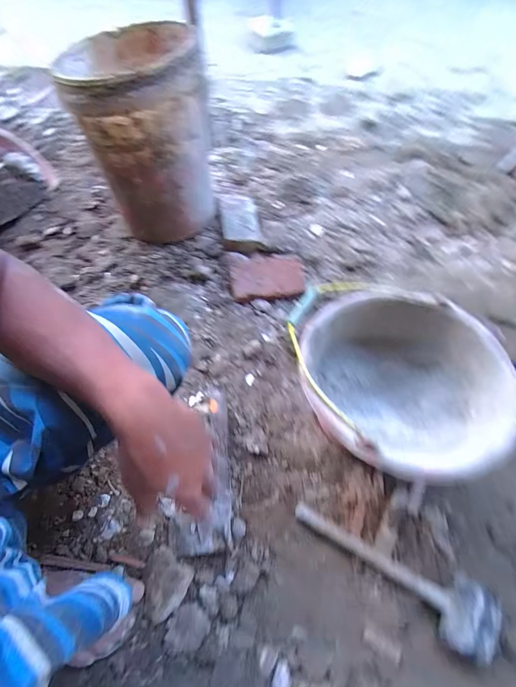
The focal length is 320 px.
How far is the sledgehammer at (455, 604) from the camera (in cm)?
48.2
